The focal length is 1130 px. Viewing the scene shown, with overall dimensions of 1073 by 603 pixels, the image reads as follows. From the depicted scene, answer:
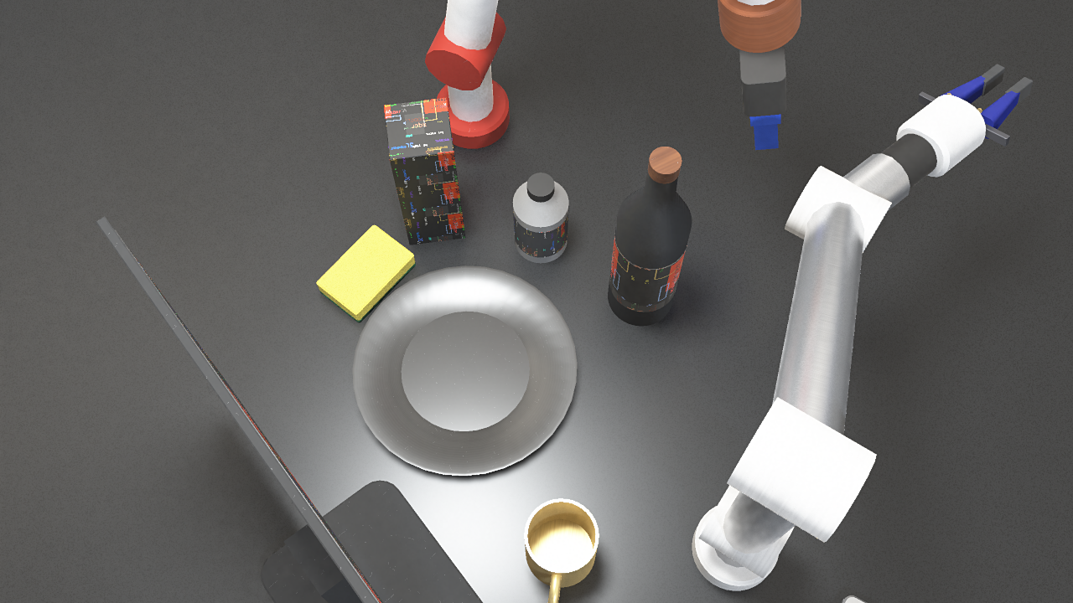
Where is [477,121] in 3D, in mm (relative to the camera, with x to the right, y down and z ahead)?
(-72, -219, 1378)

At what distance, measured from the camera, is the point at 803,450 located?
71.2 centimetres

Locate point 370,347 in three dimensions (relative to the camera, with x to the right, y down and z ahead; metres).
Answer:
(-0.187, 0.053, 1.280)

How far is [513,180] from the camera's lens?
1.38 meters

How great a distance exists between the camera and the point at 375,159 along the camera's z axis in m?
1.40

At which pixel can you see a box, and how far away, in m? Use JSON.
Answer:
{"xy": [425, 170], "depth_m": 1.200}

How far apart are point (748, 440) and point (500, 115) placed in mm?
488

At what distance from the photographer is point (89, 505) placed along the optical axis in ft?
4.00

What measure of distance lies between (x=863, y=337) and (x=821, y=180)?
33.9 cm

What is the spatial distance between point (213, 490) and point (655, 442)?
48.4 centimetres

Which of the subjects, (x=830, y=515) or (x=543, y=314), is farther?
(x=543, y=314)

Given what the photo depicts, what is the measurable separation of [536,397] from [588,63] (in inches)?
18.18

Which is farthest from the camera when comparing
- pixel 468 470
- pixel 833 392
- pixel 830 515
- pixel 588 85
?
pixel 588 85

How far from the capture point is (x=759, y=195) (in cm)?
137.3

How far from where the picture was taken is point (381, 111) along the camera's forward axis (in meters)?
1.43

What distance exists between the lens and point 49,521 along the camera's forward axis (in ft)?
3.98

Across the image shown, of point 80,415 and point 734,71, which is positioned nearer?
point 80,415

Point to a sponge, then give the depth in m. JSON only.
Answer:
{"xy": [366, 273], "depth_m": 1.303}

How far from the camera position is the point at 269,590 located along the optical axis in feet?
3.85
